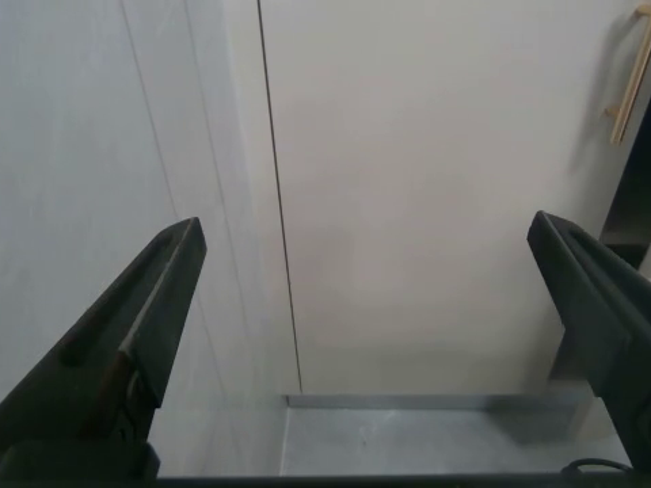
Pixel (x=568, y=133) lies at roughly 519 millimeters from the camera.
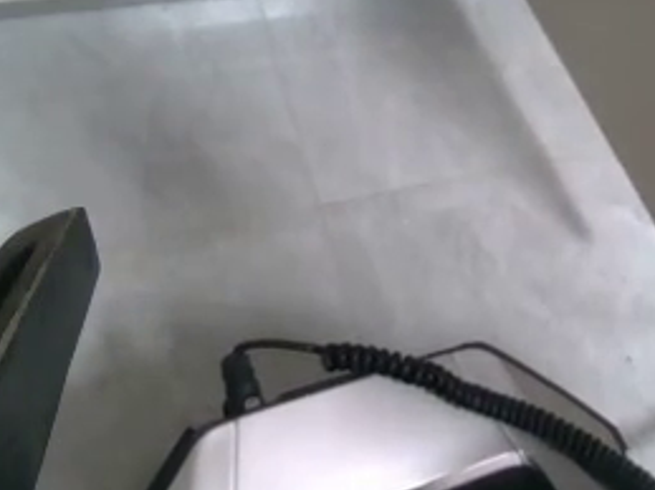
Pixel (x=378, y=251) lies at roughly 909 millimeters from the camera.
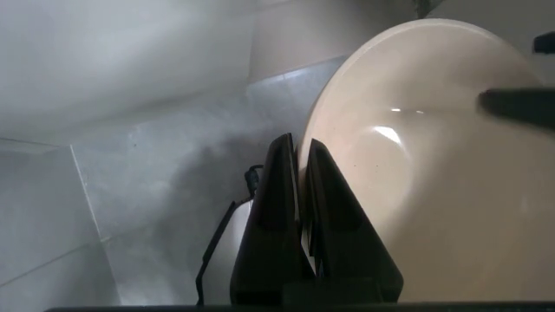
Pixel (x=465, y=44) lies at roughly 133 millimeters from the camera.
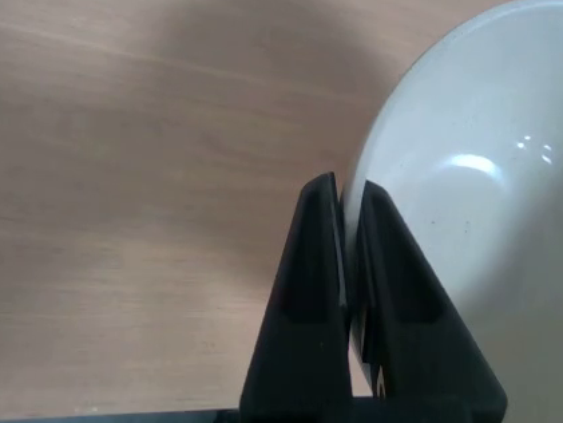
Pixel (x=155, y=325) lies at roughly 182 millimeters from the camera.
